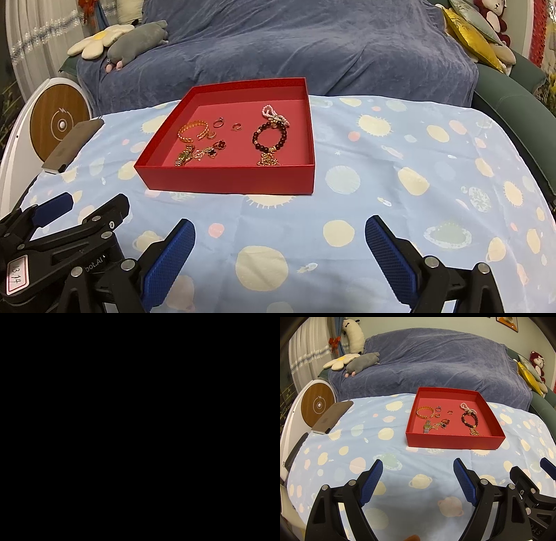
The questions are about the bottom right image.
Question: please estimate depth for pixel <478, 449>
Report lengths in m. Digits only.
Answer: 0.238

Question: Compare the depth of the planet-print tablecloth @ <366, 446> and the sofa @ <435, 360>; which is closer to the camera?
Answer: planet-print tablecloth

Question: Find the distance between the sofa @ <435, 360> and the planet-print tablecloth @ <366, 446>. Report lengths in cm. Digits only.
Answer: 107.5

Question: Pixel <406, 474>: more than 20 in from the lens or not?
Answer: no

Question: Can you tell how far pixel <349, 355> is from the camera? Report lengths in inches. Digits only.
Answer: 33.1

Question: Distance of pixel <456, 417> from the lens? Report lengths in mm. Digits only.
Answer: 324

